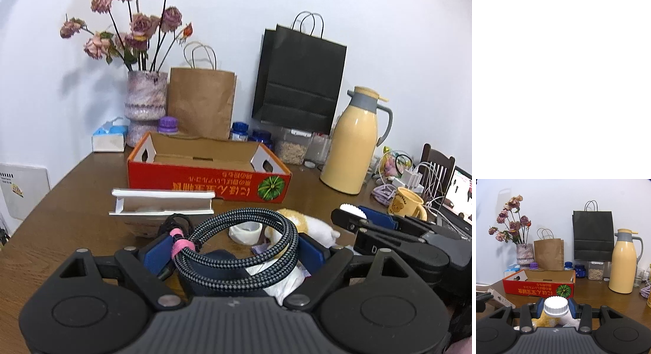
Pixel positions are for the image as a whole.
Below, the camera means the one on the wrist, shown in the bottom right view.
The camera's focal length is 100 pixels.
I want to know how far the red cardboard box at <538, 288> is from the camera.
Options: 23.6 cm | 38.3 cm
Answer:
38.3 cm
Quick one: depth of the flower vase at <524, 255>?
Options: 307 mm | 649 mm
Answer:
649 mm
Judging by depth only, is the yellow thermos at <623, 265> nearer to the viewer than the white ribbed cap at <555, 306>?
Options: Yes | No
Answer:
No
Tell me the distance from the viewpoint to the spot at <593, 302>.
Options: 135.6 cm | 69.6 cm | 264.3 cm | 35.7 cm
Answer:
35.7 cm
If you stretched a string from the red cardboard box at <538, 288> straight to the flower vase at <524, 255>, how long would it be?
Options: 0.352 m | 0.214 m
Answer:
0.352 m
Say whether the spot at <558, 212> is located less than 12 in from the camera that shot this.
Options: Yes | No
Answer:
No
